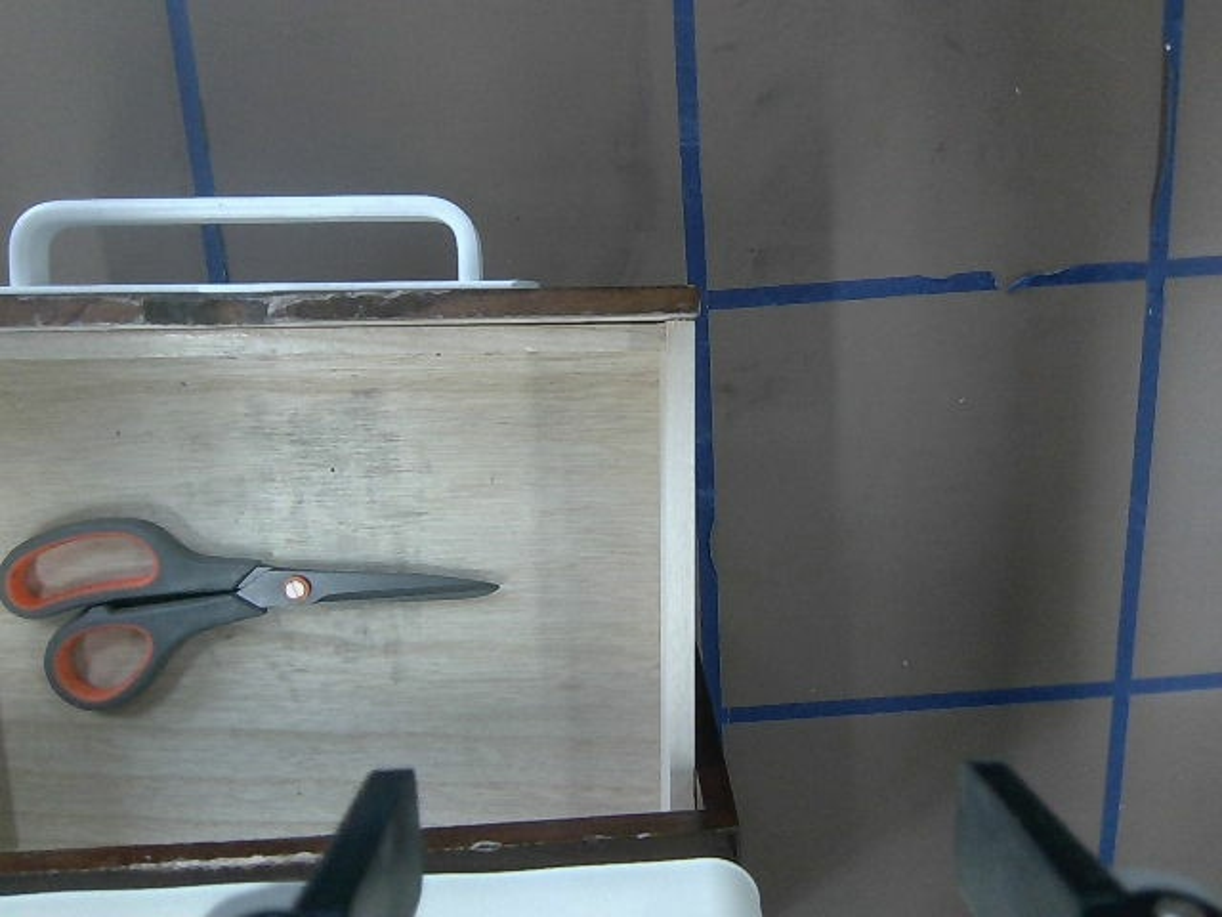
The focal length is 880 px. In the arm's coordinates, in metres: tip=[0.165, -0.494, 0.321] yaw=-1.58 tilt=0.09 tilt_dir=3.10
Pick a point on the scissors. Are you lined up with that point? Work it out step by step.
Scissors: pixel (149, 593)
Spot straight below the gripper: (646, 507)
Gap right in the image ≈ -0.200 m
Gap up in the image ≈ -0.028 m
Image right, in the arm's axes = (cos(yaw), sin(yaw)) = (cos(-1.58), sin(-1.58)) = (-0.009, -1.000)
Image up, in the arm's axes = (-sin(yaw), cos(yaw)) = (1.000, -0.009)
Move = gap right × image right + gap up × image up = -0.200 × (-0.009, -1.000) + (-0.028) × (1.000, -0.009) = (-0.026, 0.200) m
Target = tip + move = (0.165, -0.494) + (-0.026, 0.200) = (0.139, -0.294) m
Length of the move = √((-0.026)² + 0.200²) = 0.202 m
Lined up (within 0.02 m)? 0.202 ≥ 0.02, so no
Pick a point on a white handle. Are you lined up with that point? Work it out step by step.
White handle: pixel (44, 220)
Spot straight below the gripper: (646, 507)
Gap right in the image ≈ -0.214 m
Gap up in the image ≈ 0.116 m
Image right, in the arm's axes = (cos(yaw), sin(yaw)) = (cos(-1.58), sin(-1.58)) = (-0.009, -1.000)
Image up, in the arm's axes = (-sin(yaw), cos(yaw)) = (1.000, -0.009)
Move = gap right × image right + gap up × image up = -0.214 × (-0.009, -1.000) + 0.116 × (1.000, -0.009) = (0.118, 0.213) m
Target = tip + move = (0.165, -0.494) + (0.118, 0.213) = (0.283, -0.281) m
Length of the move = √(0.118² + 0.213²) = 0.244 m
Lined up (within 0.02 m)? 0.244 ≥ 0.02, so no
